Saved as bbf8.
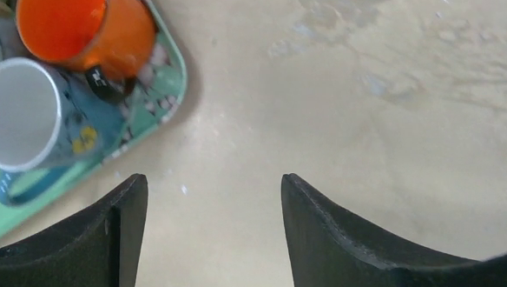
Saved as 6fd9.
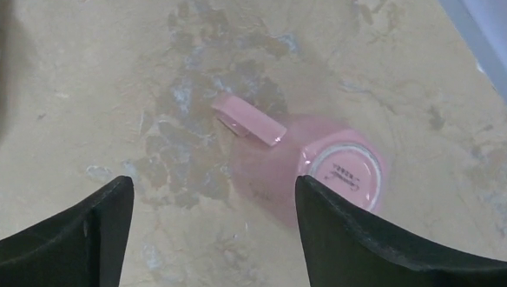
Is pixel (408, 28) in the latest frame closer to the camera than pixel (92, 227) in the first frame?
no

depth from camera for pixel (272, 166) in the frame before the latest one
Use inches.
12.8 inches

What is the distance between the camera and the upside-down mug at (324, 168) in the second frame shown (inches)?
8.6 inches

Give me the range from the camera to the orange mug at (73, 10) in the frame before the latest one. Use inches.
12.1 inches

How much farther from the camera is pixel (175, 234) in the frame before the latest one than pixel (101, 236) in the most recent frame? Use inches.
9.3 inches

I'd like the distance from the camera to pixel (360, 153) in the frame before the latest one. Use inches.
12.2 inches

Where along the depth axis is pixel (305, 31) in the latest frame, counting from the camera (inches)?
12.9 inches

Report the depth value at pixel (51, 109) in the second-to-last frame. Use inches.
10.3 inches

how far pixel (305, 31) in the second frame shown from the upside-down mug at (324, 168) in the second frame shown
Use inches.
6.1 inches

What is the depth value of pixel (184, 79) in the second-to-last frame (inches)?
12.9 inches

